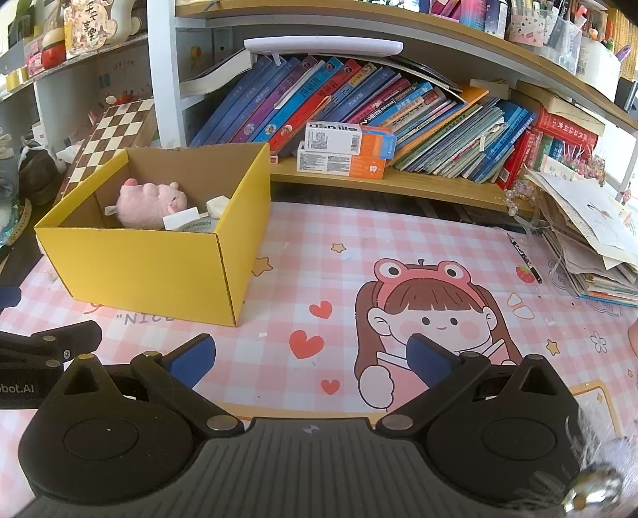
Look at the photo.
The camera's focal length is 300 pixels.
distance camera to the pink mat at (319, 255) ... 38.9 cm
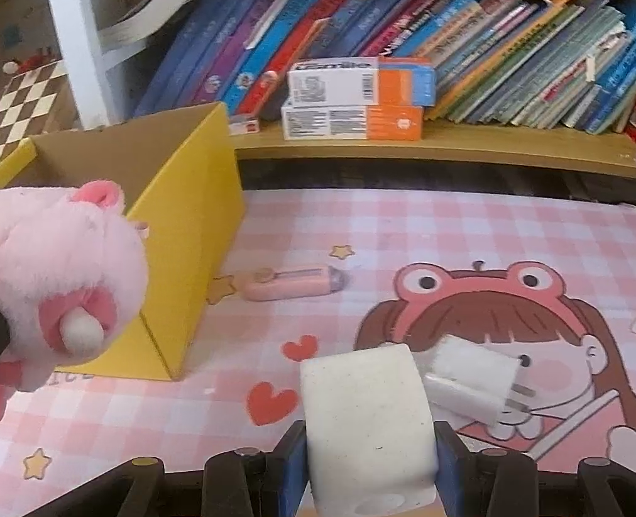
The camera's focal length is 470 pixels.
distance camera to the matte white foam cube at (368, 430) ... 12.4 cm
